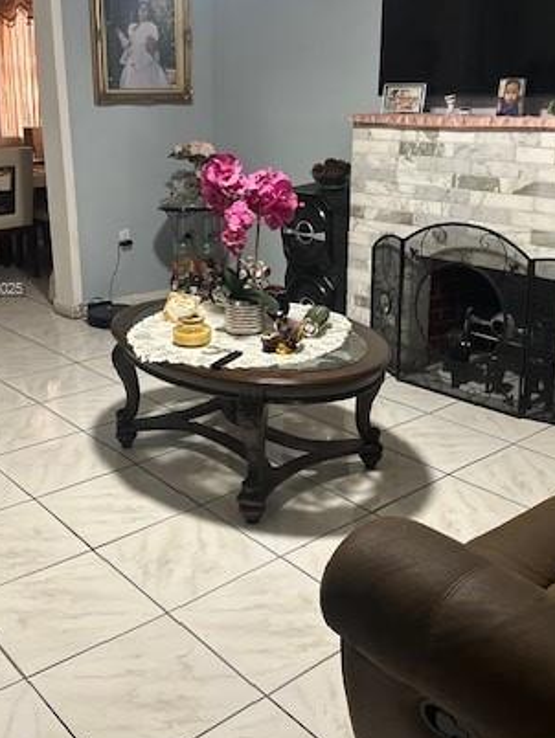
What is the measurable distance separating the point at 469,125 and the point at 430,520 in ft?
5.59

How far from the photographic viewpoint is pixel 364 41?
4.05 m

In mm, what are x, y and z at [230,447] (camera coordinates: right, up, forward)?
(-167, -273, 2920)

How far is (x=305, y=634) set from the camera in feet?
7.03

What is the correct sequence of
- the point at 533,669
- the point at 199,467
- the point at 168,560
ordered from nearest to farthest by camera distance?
the point at 533,669 → the point at 168,560 → the point at 199,467

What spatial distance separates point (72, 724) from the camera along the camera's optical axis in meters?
1.84

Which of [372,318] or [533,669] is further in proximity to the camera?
[372,318]

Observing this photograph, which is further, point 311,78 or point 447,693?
point 311,78

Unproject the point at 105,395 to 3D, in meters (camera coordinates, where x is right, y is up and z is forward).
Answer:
(-0.77, -0.12, 3.66)

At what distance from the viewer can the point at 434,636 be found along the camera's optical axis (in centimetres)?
123

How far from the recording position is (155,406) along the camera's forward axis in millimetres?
3526

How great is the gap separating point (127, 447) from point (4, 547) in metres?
0.75

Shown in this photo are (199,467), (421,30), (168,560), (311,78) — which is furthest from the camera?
(311,78)

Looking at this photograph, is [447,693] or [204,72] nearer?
[447,693]

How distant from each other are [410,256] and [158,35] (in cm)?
219

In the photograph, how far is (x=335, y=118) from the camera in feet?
14.2

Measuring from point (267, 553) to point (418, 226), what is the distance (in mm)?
1851

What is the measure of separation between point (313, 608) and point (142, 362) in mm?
916

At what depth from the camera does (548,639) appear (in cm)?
116

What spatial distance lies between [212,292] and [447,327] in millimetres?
1335

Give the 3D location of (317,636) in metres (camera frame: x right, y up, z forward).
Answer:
(0.10, -0.67, 2.14)

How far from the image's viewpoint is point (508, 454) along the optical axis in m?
3.11

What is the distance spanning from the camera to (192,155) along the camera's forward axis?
4.57 m
